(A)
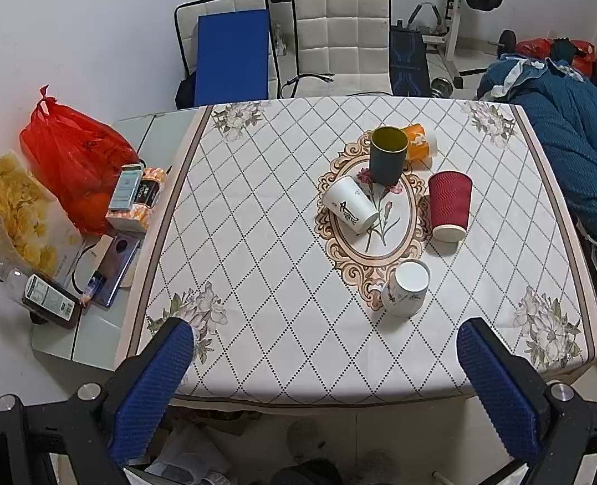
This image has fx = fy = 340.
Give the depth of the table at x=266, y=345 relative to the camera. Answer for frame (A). roughly 522 mm
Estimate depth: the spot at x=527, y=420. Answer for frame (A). roughly 63 mm
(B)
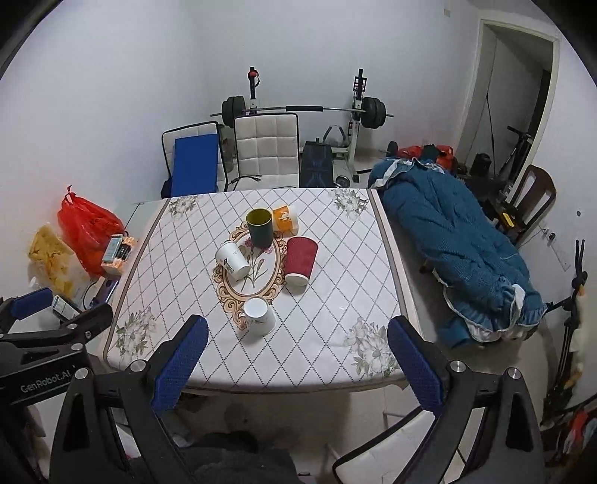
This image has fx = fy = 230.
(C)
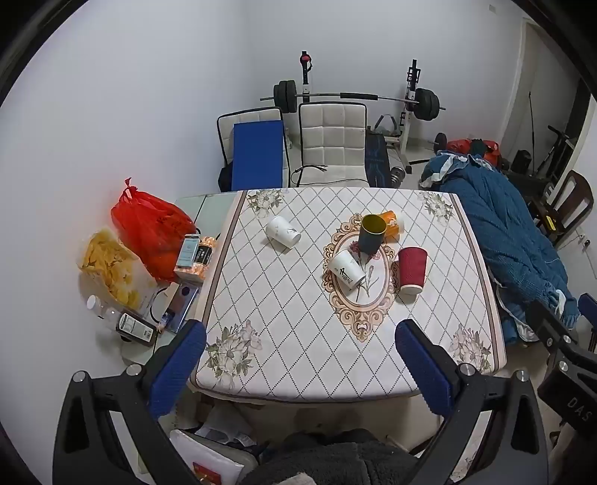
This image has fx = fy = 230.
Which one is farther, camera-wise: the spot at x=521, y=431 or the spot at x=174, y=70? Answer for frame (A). the spot at x=174, y=70
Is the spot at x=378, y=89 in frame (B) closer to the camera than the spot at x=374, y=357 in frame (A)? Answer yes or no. no
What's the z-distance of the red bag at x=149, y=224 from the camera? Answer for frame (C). roughly 567 mm
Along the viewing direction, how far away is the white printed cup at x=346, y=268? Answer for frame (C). roughly 563 mm
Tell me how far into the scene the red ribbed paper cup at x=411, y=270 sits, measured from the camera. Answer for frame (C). roughly 534 mm
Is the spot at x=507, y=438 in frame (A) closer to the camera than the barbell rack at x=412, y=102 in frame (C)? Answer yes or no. yes
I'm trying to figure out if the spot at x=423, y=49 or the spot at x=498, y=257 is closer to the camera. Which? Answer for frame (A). the spot at x=498, y=257
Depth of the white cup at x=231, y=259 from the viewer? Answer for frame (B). roughly 586 mm
